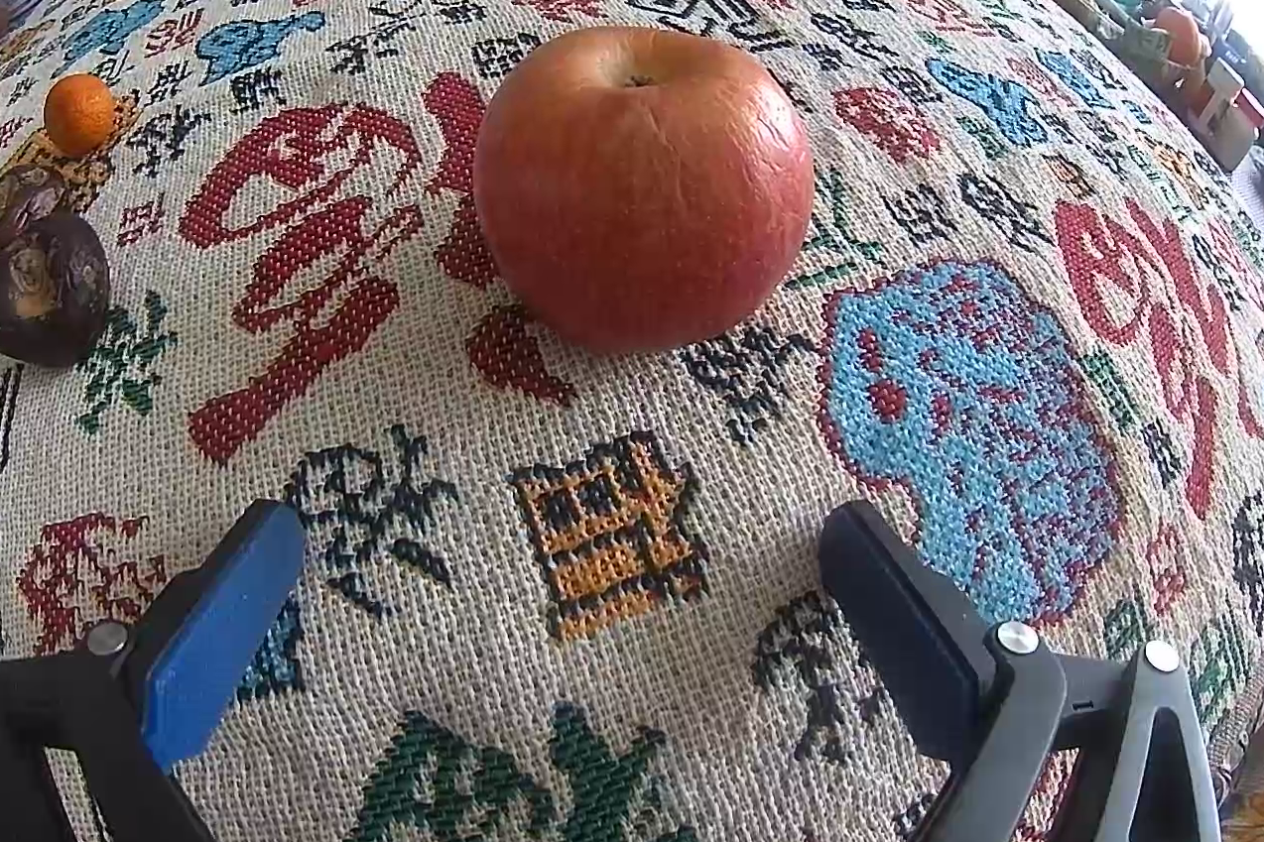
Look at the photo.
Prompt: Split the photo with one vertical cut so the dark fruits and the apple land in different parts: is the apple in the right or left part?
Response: Right

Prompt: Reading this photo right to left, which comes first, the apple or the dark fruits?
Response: The apple

